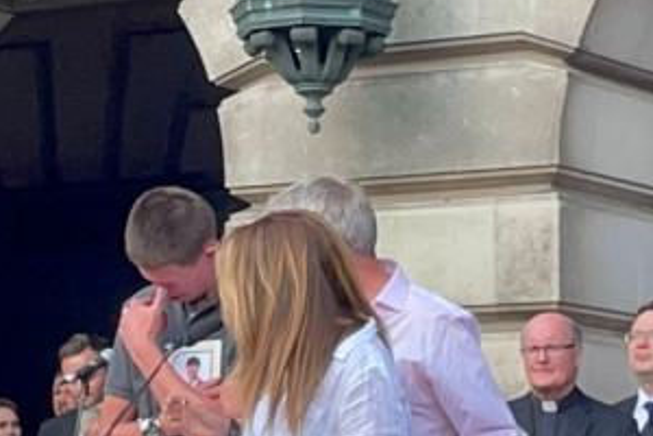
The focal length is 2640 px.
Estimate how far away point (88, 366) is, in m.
7.098
